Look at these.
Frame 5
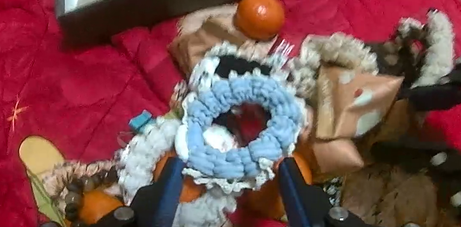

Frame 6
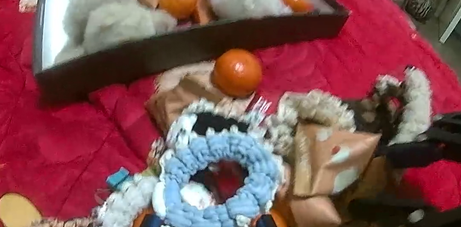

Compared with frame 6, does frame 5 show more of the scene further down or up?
down
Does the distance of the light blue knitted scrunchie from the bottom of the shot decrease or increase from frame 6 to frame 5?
increase
